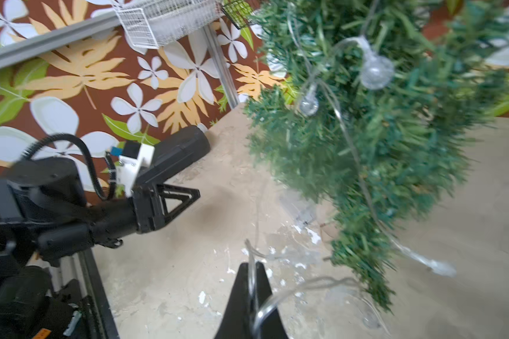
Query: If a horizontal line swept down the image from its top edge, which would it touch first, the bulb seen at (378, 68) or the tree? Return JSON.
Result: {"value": "the bulb"}
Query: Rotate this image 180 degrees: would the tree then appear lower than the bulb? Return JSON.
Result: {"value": "no"}
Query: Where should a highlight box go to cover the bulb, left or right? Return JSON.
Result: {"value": "right"}
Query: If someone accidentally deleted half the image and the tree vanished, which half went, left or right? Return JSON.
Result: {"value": "right"}
